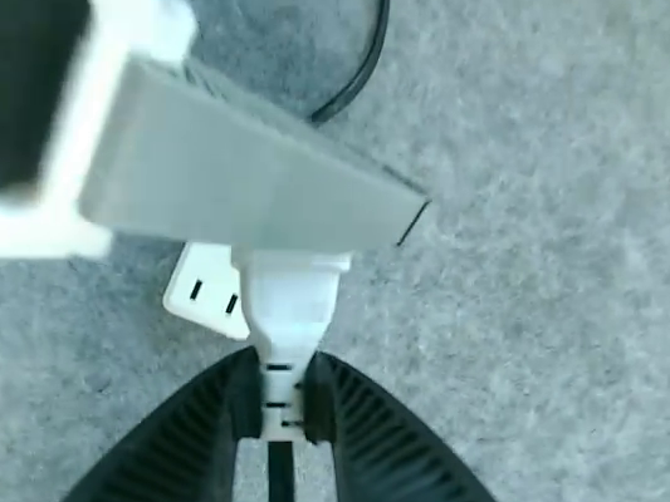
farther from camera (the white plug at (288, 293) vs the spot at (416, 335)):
the spot at (416, 335)
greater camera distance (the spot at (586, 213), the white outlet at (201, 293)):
the spot at (586, 213)
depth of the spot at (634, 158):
0.232 metres
